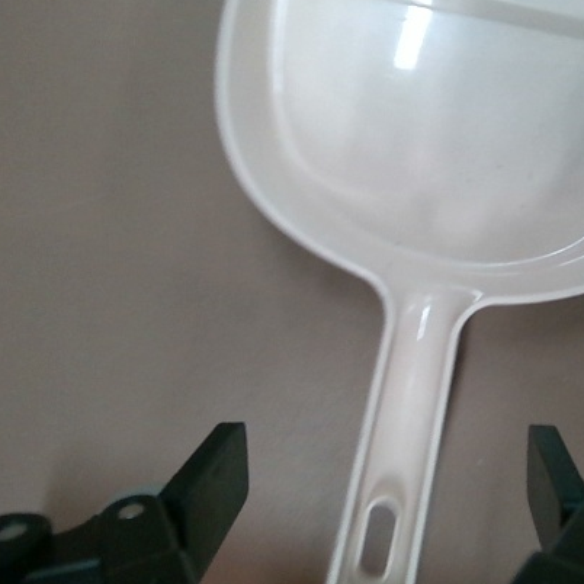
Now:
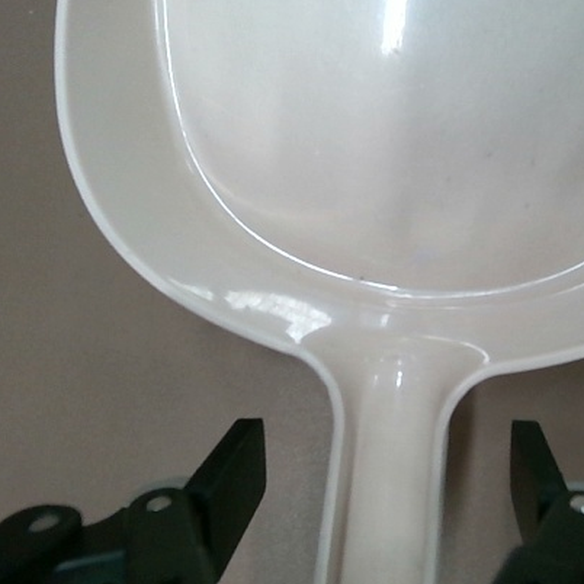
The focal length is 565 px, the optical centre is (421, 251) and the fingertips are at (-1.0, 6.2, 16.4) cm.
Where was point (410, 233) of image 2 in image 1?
[436, 215]
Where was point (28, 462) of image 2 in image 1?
[127, 357]
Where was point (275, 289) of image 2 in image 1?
[338, 242]
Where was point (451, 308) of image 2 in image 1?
[459, 272]
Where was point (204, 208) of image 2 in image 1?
[291, 179]
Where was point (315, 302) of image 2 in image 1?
[365, 254]
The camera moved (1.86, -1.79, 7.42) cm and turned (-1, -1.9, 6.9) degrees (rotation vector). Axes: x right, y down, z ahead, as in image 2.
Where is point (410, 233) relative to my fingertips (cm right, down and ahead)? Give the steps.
Match in image 1: (436, 215)
Lens distortion: small
Corrected for the turn = (436, 215) rotated by (1, 1.9, -6.9) degrees = (450, 202)
Parallax in x = 450 - 410 = 40 px
Pixels from centre = 450 - 421 = 29 px
Depth = (focal length * move right - pixels from centre * move ahead) / parallax = (565 * 1.86 - 29 * 7.42) / 40 = (1050.9 - 215.18) / 40 = 835.72 / 40 = 20.9 cm
Right of the camera = (x - centre x) * depth / focal length = (410 - 421) * 20.9 / 565 = -0.4 cm
Down from the camera = (y - centre y) * depth / focal length = (233 - 251) * 20.9 / 565 = -0.7 cm
From the fingertips = (right, down, depth) - fingertips = (-0.4, -0.7, 20.9) - (-1.0, 6.2, 16.4) = (0.6, -6.9, 4.5) cm
Between the fingers? no
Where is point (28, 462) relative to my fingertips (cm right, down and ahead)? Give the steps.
Match in image 1: (127, 357)
Lens distortion: small
Corrected for the turn = (127, 357) rotated by (1, 1.9, -6.9) degrees = (165, 378)
Parallax in x = 165 - 28 = 137 px
Pixels from centre = 165 - 421 = -256 px
Depth = (focal length * move right - pixels from centre * move ahead) / parallax = (565 * 1.86 - (-256) * 7.42) / 137 = (1050.9 - (-1899.52)) / 137 = 2950.42 / 137 = 21.5 cm
Right of the camera ~ -15.2 cm
Down from the camera ~ 8.1 cm
From the fingertips = (right, down, depth) - fingertips = (-15.2, 8.1, 21.5) - (-1.0, 6.2, 16.4) = (-14.2, 1.9, 5.1) cm
Between the fingers? no
